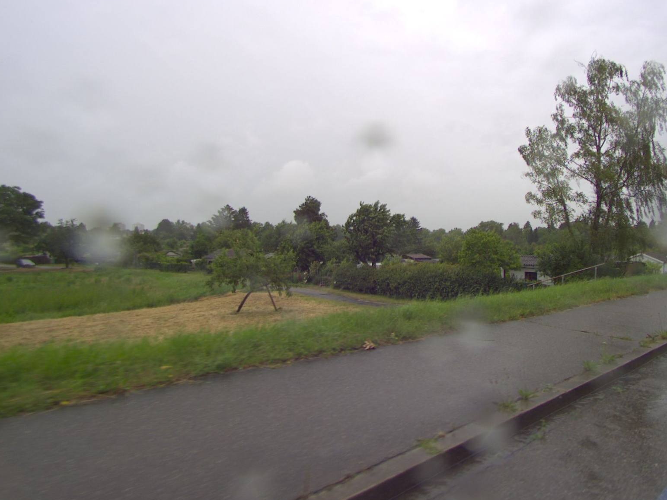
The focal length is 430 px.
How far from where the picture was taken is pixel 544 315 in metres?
8.37

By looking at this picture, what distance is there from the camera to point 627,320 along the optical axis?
791cm

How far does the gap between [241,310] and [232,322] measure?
3.28 meters

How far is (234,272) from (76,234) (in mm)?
65631

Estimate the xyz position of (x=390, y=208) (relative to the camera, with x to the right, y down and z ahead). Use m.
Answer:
(4.50, -3.10, 33.09)

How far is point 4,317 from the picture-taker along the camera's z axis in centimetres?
2382

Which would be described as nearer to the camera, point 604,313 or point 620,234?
point 604,313

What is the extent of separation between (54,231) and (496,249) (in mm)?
68935

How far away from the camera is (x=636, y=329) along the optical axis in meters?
7.07

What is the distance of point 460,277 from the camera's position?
74.0 feet

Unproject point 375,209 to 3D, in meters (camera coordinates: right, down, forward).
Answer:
(3.23, -2.96, 32.39)

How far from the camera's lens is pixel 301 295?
1092 inches

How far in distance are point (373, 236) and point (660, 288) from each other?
1938 centimetres

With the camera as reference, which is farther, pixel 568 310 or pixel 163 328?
pixel 163 328

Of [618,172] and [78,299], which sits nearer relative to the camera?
[618,172]

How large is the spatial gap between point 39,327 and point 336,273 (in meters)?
18.6

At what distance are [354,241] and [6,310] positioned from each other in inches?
874

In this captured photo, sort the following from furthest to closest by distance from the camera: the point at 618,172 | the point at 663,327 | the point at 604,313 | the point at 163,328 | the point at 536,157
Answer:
the point at 536,157, the point at 618,172, the point at 163,328, the point at 604,313, the point at 663,327

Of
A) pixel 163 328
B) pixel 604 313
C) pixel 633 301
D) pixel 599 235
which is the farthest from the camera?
pixel 599 235

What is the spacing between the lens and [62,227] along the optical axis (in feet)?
227

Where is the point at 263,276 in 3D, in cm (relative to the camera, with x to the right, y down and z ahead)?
(-308, 116, 1939)

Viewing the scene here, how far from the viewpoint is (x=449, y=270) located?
76.6 feet

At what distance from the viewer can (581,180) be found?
89.6ft
